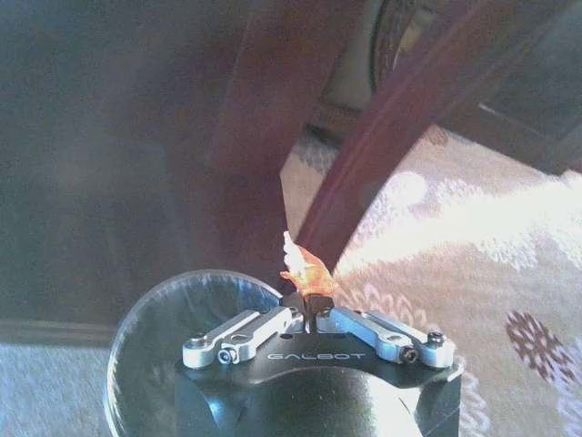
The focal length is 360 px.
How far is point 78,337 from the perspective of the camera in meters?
0.529

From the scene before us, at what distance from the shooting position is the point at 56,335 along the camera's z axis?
519 mm
